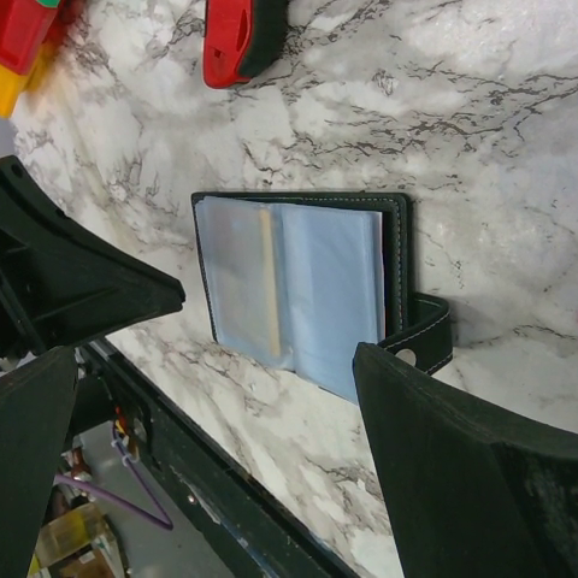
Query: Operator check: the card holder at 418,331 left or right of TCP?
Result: right
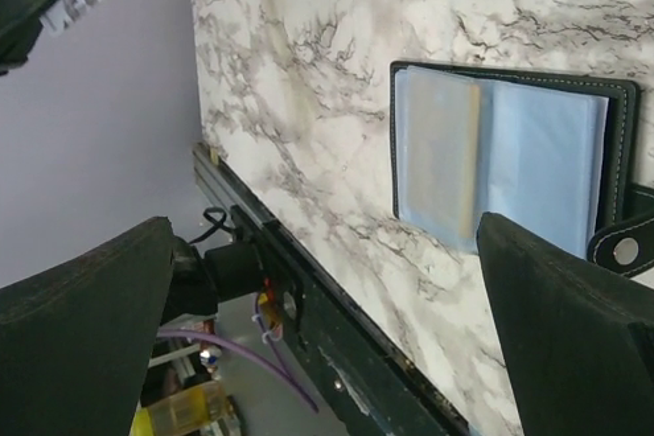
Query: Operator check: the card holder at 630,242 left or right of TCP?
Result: right
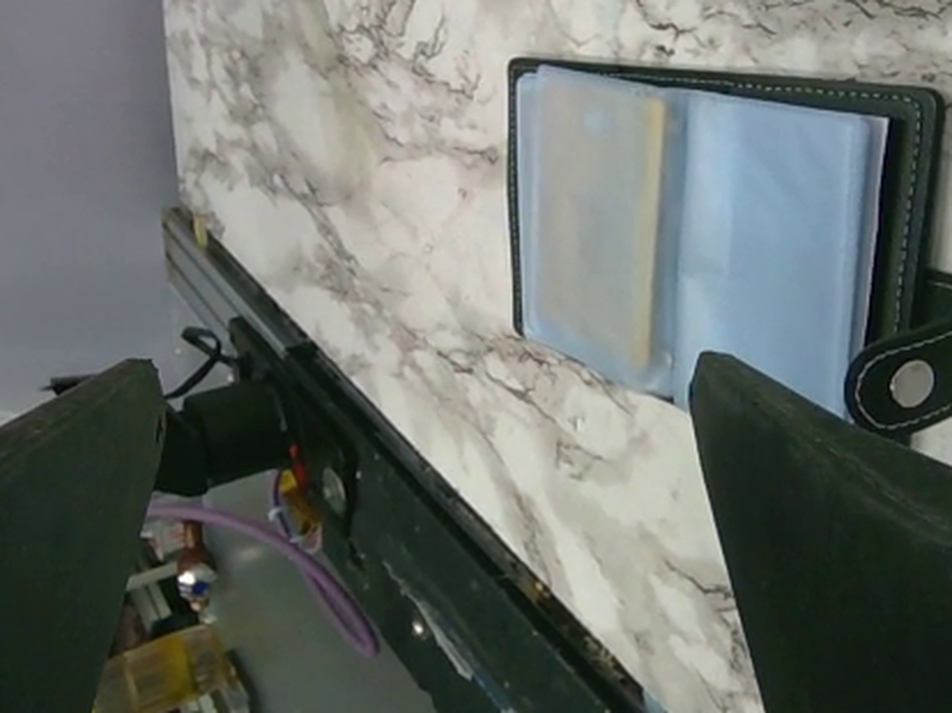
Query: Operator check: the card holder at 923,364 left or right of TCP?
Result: right
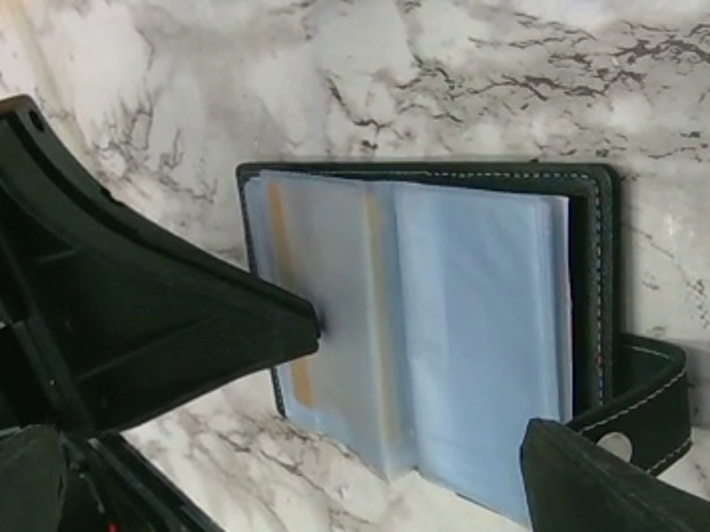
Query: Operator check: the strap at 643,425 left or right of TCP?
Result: right
